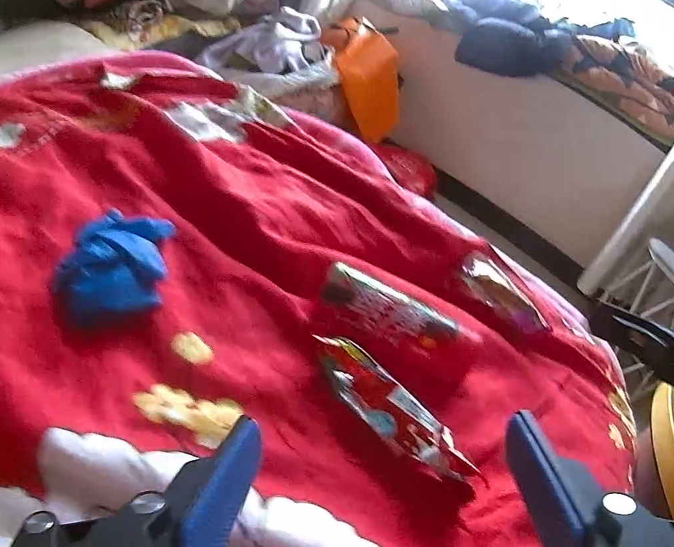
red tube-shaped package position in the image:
x=389, y=308
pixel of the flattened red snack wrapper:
x=391, y=416
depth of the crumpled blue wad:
172 millimeters
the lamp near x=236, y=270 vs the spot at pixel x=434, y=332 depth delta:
no lamp in this image
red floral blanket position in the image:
x=259, y=211
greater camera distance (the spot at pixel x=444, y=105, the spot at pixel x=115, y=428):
the spot at pixel x=444, y=105
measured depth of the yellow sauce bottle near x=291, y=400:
yellow sauce bottle not found
